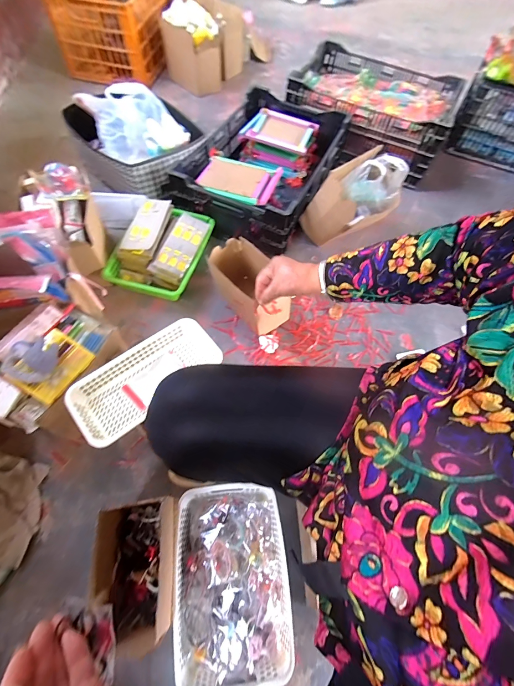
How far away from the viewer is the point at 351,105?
1152mm

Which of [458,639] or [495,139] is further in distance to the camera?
[495,139]

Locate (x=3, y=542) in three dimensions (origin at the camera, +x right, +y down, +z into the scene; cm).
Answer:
(-49.2, 38.7, 59.7)

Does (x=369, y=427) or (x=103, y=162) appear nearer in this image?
(x=369, y=427)

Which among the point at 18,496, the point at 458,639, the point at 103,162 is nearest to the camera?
the point at 458,639

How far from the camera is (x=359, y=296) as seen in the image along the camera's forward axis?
1.415ft

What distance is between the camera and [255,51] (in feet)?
5.839

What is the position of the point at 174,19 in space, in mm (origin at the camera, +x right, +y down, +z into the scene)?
(-362, -1414, 1345)

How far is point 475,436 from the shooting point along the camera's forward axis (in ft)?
0.599

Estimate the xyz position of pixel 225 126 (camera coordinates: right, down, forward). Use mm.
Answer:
(-117, -806, 1147)

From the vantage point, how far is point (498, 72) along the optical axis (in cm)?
117.5

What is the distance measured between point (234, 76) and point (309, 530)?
2047mm

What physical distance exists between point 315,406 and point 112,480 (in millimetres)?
571

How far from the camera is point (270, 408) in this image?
0.357 meters

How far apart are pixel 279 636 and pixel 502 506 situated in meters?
0.577

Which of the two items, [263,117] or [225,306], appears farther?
[263,117]

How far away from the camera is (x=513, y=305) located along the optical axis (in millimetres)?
175

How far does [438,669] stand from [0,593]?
0.791 meters

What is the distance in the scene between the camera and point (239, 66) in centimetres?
164.4

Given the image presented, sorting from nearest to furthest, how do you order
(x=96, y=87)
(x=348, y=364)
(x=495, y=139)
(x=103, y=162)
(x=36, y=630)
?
(x=36, y=630) < (x=348, y=364) < (x=103, y=162) < (x=495, y=139) < (x=96, y=87)

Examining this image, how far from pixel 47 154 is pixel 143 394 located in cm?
130.5

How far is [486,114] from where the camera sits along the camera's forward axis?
129.9 centimetres

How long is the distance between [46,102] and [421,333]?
6.281 feet
